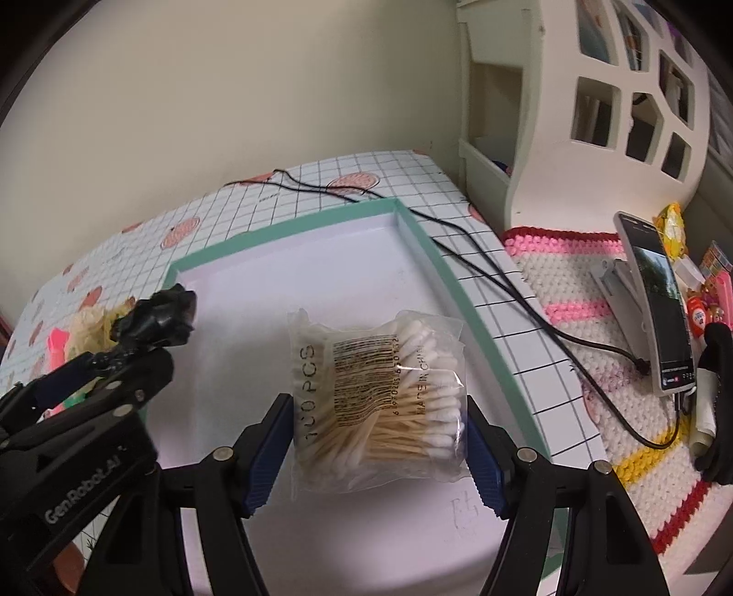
From the viewpoint of this shot, is point 317,514 under 6 centimeters away?
A: No
B: Yes
A
Compare point 455,399 with point 266,228: which one is closer to the camera?
A: point 455,399
B: point 266,228
A
Give me the range from the camera to point 234,160.
A: 79 centimeters
B: 40 centimeters
B
i need the depth for point 512,494
A: 11 centimeters
B: 6 centimeters
C: 22 centimeters
B
